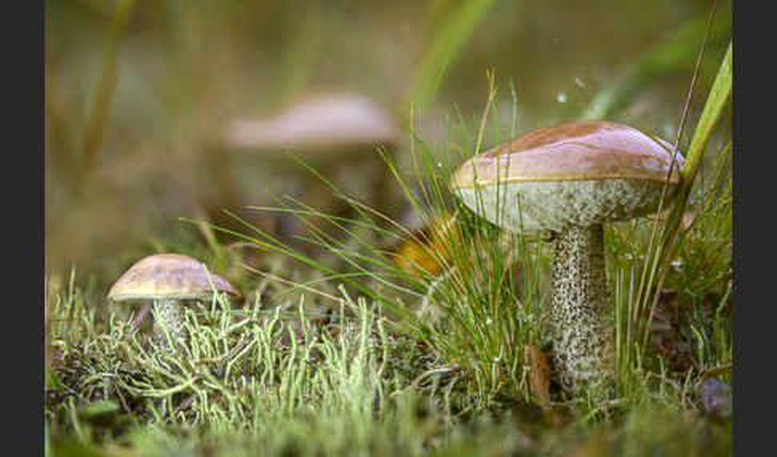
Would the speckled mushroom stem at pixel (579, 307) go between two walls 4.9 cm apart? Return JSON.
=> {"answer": true}
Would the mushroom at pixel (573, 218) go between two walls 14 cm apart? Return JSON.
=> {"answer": true}
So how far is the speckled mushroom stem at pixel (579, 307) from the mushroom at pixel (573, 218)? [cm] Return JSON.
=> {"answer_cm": 4.0}
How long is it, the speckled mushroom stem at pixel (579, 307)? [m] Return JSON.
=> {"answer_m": 0.065}
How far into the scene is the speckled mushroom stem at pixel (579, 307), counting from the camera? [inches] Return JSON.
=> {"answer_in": 10.9}
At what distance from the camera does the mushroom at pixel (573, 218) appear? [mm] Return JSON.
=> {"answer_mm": 260}
